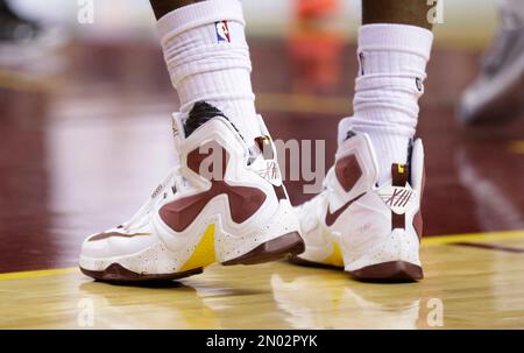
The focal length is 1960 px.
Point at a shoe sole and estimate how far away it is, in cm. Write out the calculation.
Location: (248, 258)
Opposite edges: (85, 274), (304, 246)
Span in the image = √((304 - 85)² + (274 - 246)²) = 221 px
True span ≈ 29.8 cm
Depth = focal length · true span / span in the image = 1960 · 29.8 / 221 = 264.3 cm
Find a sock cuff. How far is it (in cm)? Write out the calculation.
Location: (396, 39)
Opposite edges: (359, 35), (432, 42)
Span in the image = √((432 - 359)² + (42 - 35)²) = 73 px
True span ≈ 10.7 cm
Depth = focal length · true span / span in the image = 1960 · 10.7 / 73 = 287.3 cm
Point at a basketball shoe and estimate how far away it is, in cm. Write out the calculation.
Location: (202, 210)
Opposite edges: (94, 277), (276, 161)
Span in the image = √((276 - 94)² + (277 - 161)²) = 216 px
True span ≈ 29.6 cm
Depth = focal length · true span / span in the image = 1960 · 29.6 / 216 = 268.6 cm
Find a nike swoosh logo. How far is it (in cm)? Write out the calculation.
Location: (115, 234)
Opposite edges: (90, 238), (150, 233)
Span in the image = √((150 - 90)² + (238 - 233)²) = 60 px
True span ≈ 8.7 cm
Depth = focal length · true span / span in the image = 1960 · 8.7 / 60 = 284.2 cm
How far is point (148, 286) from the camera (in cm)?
274.3
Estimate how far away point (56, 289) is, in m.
2.677
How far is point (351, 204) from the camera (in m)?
2.847
